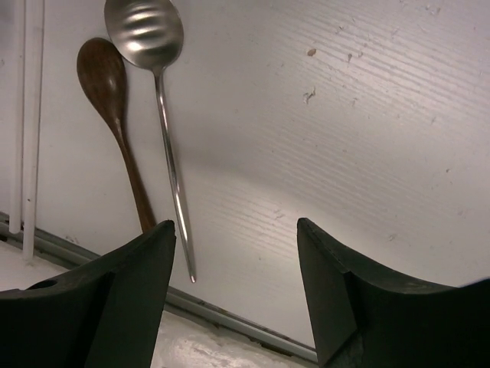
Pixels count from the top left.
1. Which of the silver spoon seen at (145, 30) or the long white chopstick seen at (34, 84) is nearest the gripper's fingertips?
The silver spoon
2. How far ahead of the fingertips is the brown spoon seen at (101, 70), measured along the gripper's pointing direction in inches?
4.1 inches
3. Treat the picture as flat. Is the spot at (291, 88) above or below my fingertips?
Above
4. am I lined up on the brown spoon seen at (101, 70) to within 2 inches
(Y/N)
N
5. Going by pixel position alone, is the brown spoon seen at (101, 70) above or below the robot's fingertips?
Above
